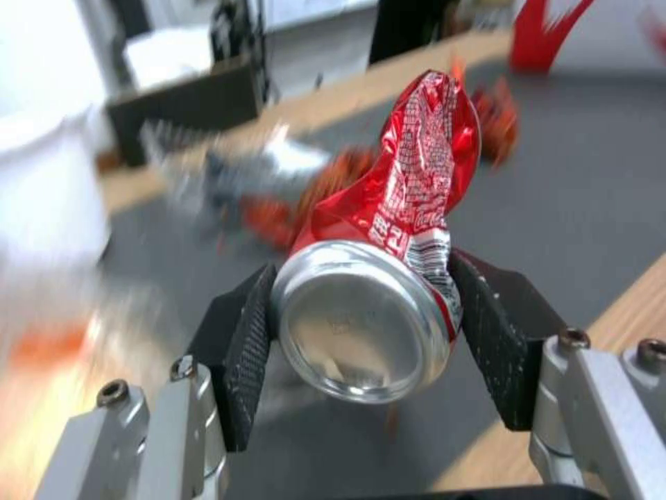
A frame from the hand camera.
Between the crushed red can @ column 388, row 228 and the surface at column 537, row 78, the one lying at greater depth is the surface at column 537, row 78.
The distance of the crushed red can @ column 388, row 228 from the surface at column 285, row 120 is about 0.478 m.
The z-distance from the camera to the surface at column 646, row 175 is 0.252 m.
